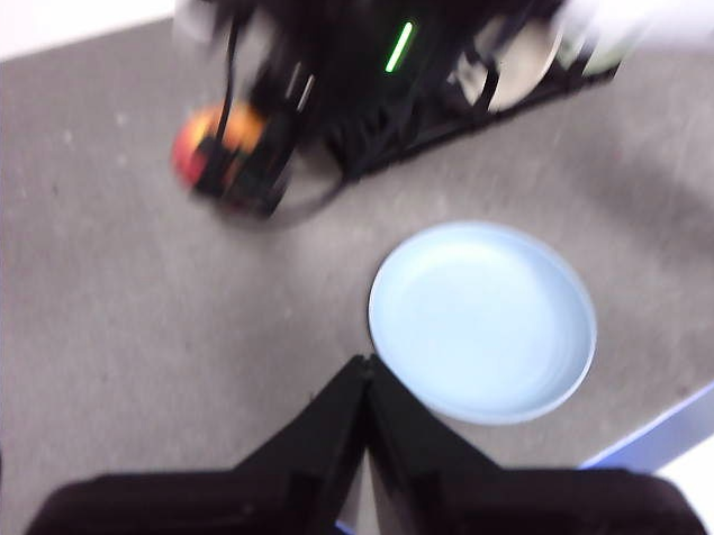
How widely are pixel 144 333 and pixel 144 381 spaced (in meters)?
0.05

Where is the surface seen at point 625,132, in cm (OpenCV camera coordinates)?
(32.2, -16.3, 61.0)

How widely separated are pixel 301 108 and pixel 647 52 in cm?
63.0

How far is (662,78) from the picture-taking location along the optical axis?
2.181 feet

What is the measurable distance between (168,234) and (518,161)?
39.6 cm

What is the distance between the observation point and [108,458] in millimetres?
412

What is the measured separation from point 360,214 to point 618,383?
293mm

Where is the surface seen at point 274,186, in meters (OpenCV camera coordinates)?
(-0.052, -0.052, 0.328)

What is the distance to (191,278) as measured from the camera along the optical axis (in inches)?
19.86

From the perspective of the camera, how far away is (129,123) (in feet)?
2.05

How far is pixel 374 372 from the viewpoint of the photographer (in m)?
0.12

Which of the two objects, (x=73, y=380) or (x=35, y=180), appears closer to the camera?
(x=73, y=380)

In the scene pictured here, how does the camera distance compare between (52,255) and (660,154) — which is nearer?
(52,255)

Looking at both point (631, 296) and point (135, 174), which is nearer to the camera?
point (631, 296)

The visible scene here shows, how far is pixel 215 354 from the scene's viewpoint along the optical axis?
460 mm

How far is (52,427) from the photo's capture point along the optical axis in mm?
426

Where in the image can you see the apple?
[191,139]

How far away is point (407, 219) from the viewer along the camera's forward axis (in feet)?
1.78
